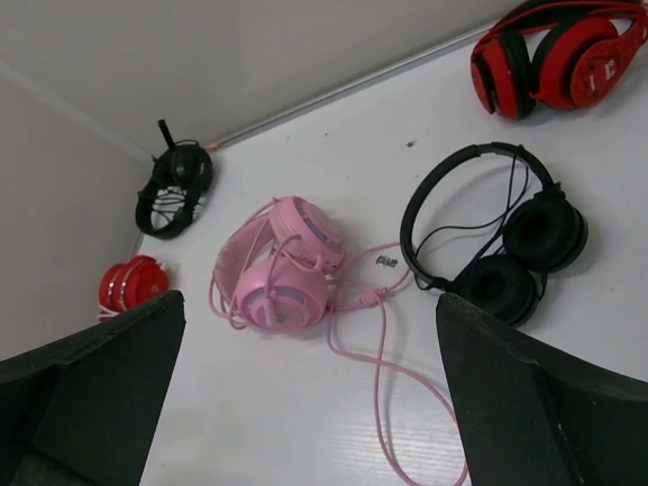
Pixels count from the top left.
Tell me: pixel 216,193 or pixel 557,313, which is nearer the camera?
Pixel 557,313 is in front.
What is the depth value of pixel 142,320?
Somewhere near 11.6 centimeters.
depth check: pixel 297,446 vs pixel 385,9, which is farther
That would be pixel 385,9.
What is the depth value of pixel 613,460?
5.8 centimeters or so.
For this image, is pixel 640,305 less than 20 centimeters away from the camera?
no
Q: distance between pixel 142,320 and pixel 640,305?
38.1 centimeters
